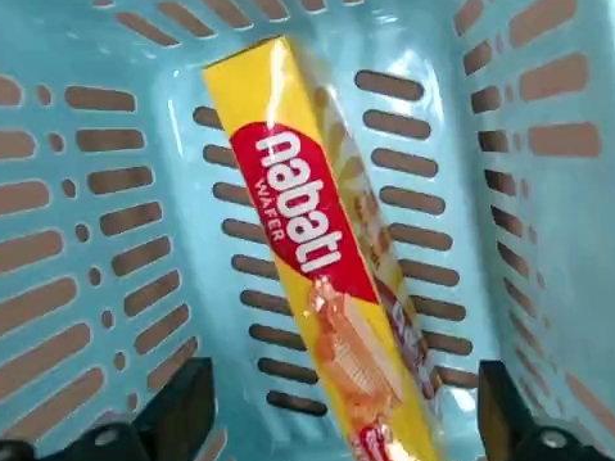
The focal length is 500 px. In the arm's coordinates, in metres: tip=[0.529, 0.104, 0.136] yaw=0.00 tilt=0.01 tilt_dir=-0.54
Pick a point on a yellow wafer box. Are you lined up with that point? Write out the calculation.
Yellow wafer box: at (320, 320)
Spot straight below the gripper: (354, 323)
Gap right in the picture ≈ -0.014 m
Gap up in the picture ≈ 0.001 m
Picture right, in the arm's axes = (cos(yaw), sin(yaw)) = (cos(0.00), sin(0.00)) = (1.000, 0.000)
Picture up, in the arm's axes = (-sin(yaw), cos(yaw)) = (0.000, 1.000)
Move = gap right × picture right + gap up × picture up = -0.014 × (1.000, 0.000) + 0.001 × (0.000, 1.000) = (-0.014, 0.001) m
Goal = tip + move = (0.529, 0.104) + (-0.014, 0.001) = (0.515, 0.105) m
Length of the move = √((-0.014)² + 0.001²) = 0.014 m
Lined up (within 0.02 m)? 0.014 < 0.02, so yes
